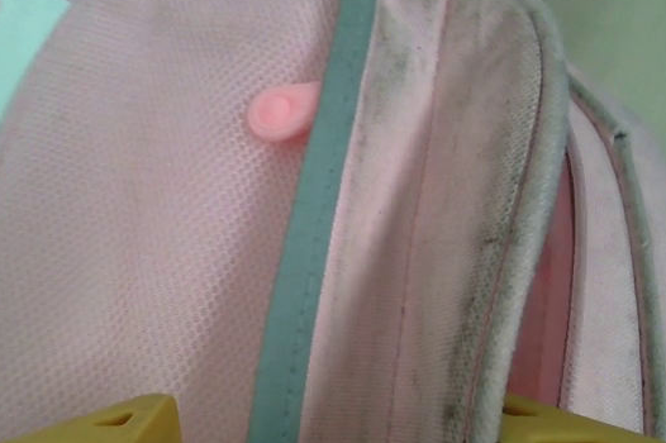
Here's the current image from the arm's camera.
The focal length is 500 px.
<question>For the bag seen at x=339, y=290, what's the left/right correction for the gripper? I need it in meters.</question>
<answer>About 0.006m right, I think.</answer>
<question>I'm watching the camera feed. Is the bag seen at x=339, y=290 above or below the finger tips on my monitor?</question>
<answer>The bag seen at x=339, y=290 appears above the finger tips in the photo.</answer>
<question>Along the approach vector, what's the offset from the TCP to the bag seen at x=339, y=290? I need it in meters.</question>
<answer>About 0.017m, forward only.</answer>
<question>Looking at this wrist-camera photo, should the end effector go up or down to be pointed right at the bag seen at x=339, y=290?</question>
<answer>Up, in the image.</answer>
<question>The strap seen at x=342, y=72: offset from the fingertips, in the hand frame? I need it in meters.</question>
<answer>Shift 0.007m right, 0.055m up and 0.049m forward.</answer>
